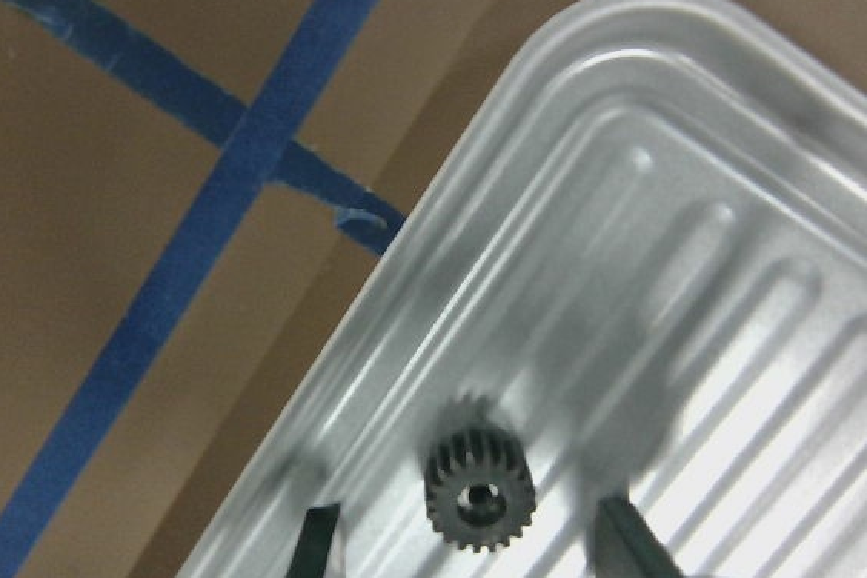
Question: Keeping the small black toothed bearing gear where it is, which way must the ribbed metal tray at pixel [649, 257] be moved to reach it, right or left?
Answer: left

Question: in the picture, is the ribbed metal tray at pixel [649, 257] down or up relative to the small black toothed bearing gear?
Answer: up

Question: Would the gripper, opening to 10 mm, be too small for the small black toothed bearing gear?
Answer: yes

